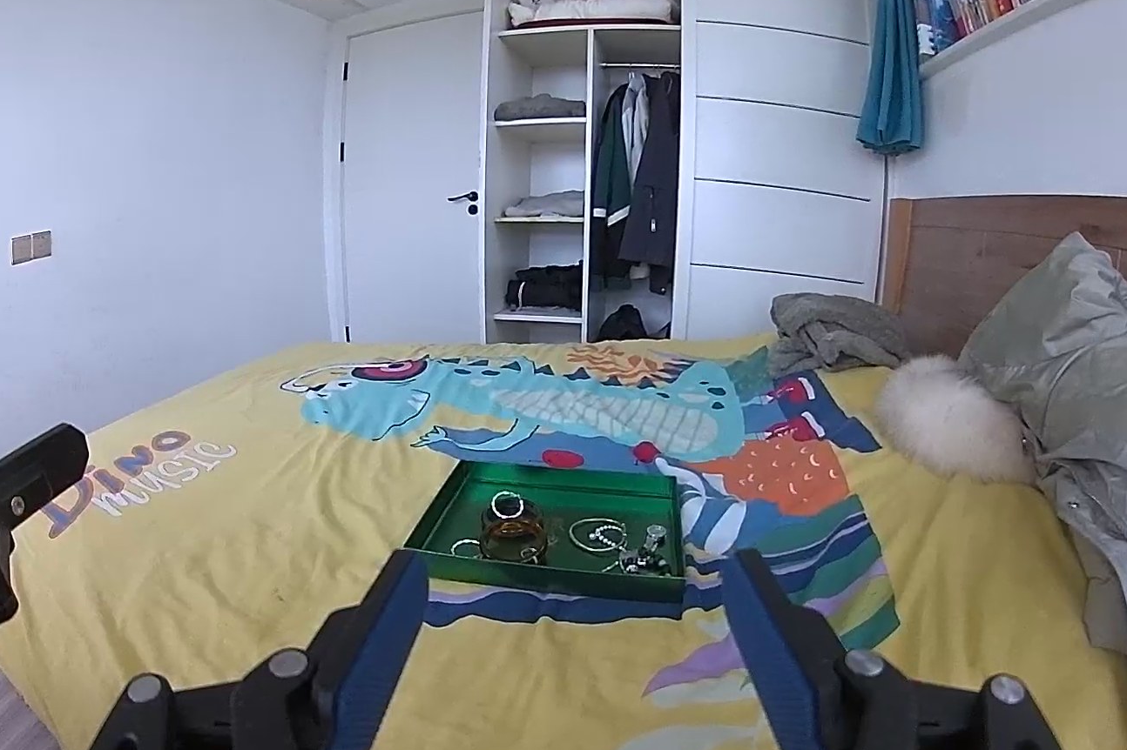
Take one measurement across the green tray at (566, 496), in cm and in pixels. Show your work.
Actual size ≈ 31.3 cm
Opposite edges: (420, 521), (680, 540)
Apparent size = √((680 − 420)² + (540 − 521)²) = 261 px
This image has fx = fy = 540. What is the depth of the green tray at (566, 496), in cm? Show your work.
Distance from the camera = focal length × actual size ÷ apparent size = 540 × 31.3 ÷ 261 = 64.8 cm
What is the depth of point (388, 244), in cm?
254.5
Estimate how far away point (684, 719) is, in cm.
36.8
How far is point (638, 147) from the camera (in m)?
1.75
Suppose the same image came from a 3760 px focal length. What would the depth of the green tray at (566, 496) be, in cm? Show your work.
Distance from the camera = focal length × actual size ÷ apparent size = 3760 × 31.3 ÷ 261 = 450.9 cm
